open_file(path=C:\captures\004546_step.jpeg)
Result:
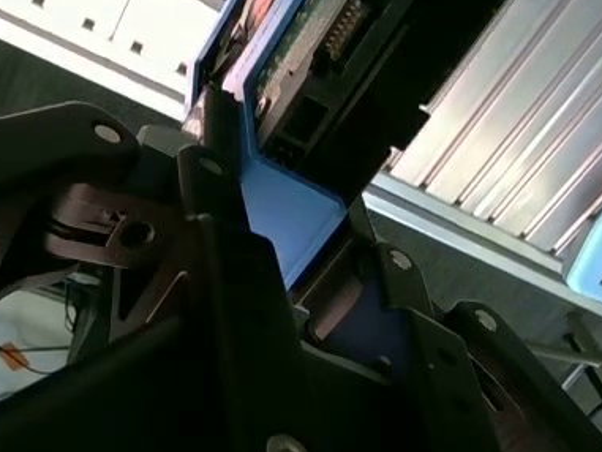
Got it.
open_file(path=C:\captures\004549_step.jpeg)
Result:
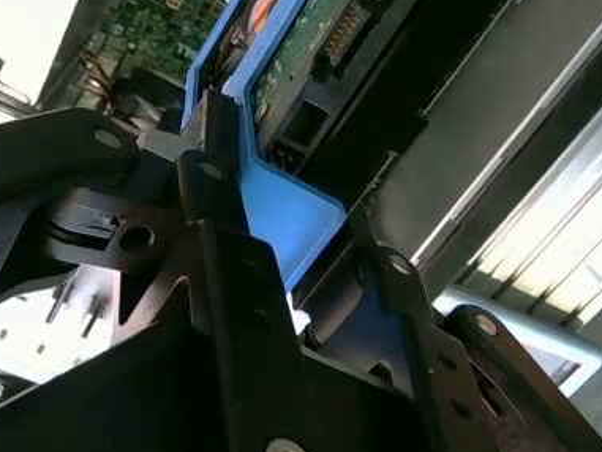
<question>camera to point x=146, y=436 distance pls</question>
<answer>Around 6.7 centimetres</answer>
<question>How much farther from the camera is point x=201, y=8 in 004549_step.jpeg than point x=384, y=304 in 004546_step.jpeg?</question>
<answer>32.3 centimetres</answer>
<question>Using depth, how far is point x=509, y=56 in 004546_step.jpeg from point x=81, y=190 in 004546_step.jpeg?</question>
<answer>Around 48.2 centimetres</answer>
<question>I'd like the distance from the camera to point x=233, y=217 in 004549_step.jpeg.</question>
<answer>Around 10.4 centimetres</answer>
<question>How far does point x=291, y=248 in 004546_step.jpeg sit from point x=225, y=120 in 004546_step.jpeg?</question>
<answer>Around 3.3 centimetres</answer>
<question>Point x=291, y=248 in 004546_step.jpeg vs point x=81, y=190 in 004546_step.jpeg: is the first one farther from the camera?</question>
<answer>Yes</answer>
